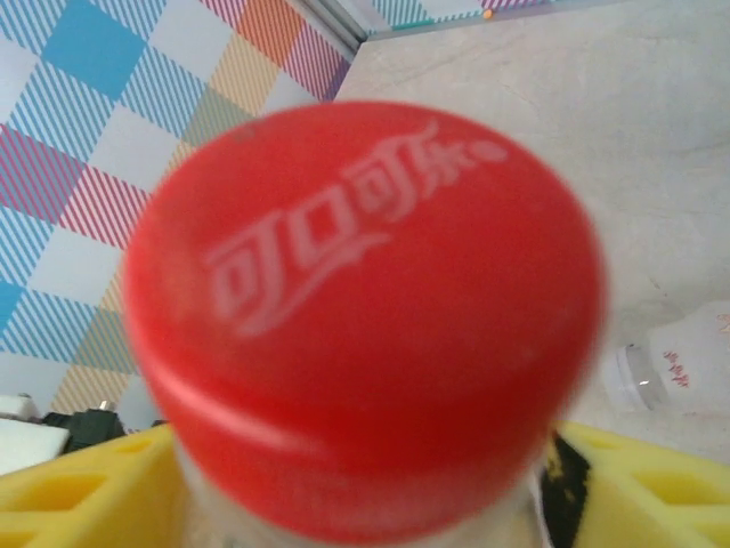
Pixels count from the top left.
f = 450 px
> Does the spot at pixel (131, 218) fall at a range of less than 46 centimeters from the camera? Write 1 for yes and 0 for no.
0
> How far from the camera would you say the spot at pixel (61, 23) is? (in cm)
51.0 centimeters.
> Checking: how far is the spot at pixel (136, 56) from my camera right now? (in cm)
56.4 centimeters or so.
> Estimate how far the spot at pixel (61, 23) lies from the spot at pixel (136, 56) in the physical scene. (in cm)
I'd say 8.1 centimeters.
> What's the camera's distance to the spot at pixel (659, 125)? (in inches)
Somewhere near 14.0 inches.
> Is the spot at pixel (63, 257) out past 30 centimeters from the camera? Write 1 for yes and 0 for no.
1
